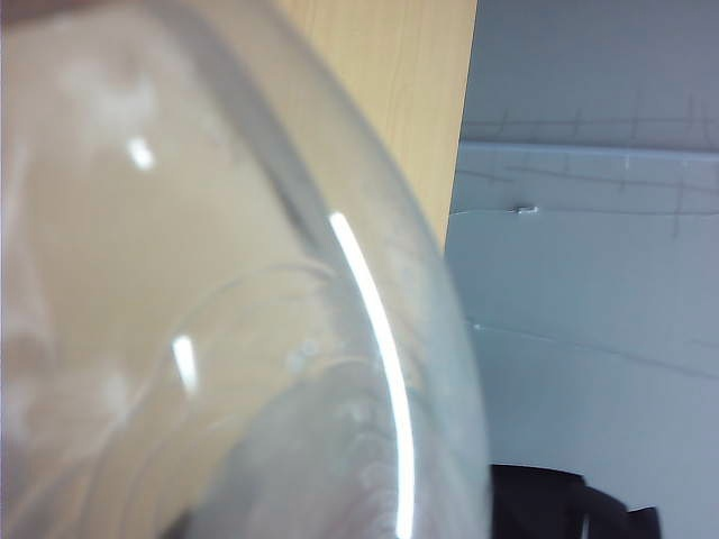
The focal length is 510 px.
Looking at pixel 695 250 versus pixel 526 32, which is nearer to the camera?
pixel 695 250

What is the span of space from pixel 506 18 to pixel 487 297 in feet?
3.082

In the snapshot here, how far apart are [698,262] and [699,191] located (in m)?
0.207

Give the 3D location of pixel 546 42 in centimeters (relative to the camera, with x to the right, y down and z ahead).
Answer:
(58.8, -73.5, 167.2)

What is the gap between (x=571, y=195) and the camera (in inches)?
65.08

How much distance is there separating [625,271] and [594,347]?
0.257 m

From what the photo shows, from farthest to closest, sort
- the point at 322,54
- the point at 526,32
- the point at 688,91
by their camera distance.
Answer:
1. the point at 526,32
2. the point at 688,91
3. the point at 322,54

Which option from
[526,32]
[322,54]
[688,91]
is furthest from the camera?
[526,32]

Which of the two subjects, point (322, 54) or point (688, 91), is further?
point (688, 91)

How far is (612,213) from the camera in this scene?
1.603 metres

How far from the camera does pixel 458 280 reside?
5.923 ft

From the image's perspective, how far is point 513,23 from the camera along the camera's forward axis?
67.39 inches

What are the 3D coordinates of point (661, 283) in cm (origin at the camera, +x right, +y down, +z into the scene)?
(89.0, 4.7, 154.9)

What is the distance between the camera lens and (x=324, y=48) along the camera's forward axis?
32.1 centimetres

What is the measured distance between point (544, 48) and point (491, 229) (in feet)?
1.993

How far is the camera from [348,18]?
0.343 m

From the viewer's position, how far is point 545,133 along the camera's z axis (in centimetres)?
168.1

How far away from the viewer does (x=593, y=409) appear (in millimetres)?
1629

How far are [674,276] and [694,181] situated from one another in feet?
0.935

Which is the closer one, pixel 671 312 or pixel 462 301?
pixel 671 312

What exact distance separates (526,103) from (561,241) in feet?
1.555

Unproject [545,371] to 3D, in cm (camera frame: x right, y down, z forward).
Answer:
(59.0, 34.0, 168.5)

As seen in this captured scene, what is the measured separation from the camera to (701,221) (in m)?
1.499
